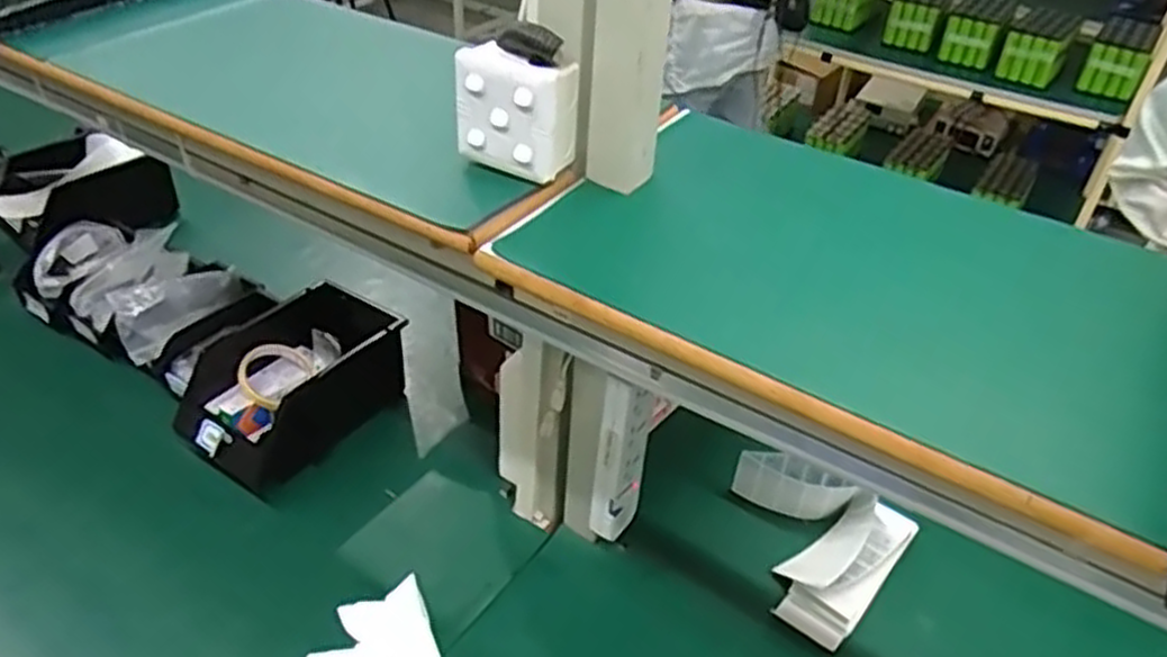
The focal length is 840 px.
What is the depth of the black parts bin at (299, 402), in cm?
104.0
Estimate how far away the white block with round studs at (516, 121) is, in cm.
64.6
